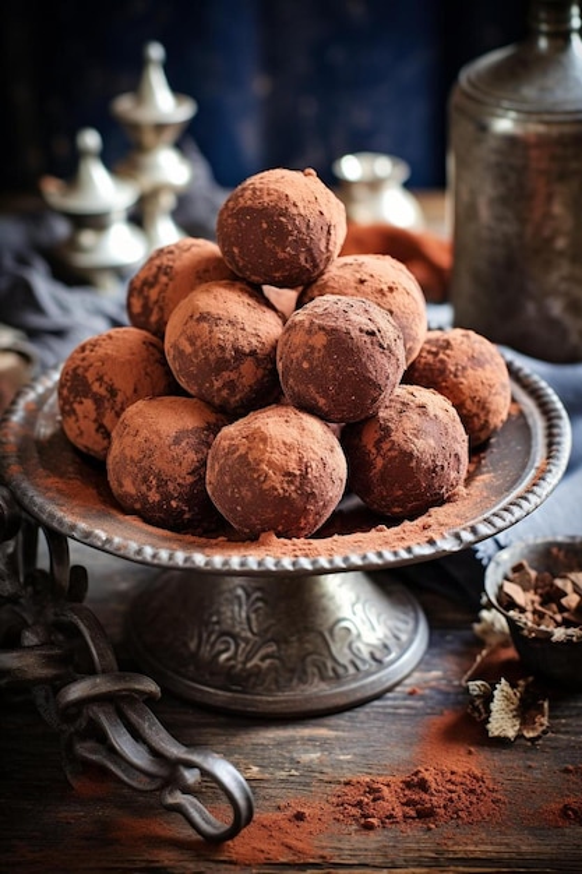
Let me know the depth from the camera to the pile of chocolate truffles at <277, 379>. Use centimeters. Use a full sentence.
The range from the camera to the pile of chocolate truffles at <277, 379> is 45.1 cm.

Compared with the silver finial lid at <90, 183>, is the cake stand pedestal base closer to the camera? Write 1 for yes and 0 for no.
1

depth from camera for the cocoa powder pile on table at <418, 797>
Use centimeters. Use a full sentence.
The z-distance from the camera to the cocoa powder pile on table at <418, 797> is 43.7 cm.

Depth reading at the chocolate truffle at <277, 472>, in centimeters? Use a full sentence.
The distance between the lens and the chocolate truffle at <277, 472> is 42.3 cm.

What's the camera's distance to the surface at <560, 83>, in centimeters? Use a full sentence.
The picture puts the surface at <560, 83> at a depth of 57.3 cm.

